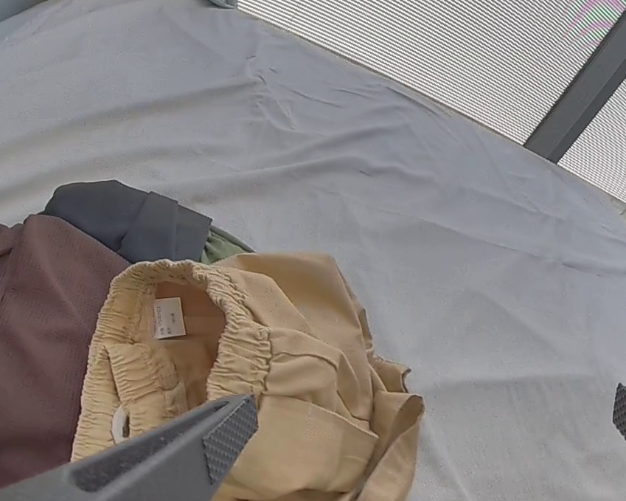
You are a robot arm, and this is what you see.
The camera is separated from the point at (172, 326) by 29.1 centimeters.
In camera coordinates, the point at (142, 355) has a depth of 24.8 centimeters.
The distance from the camera to the point at (481, 381) comes out to 41.5 centimeters.
The distance from the camera to the point at (365, 373) is 30.8 centimeters.
The distance from the camera to the point at (455, 52) comes out to 112.0 centimeters.
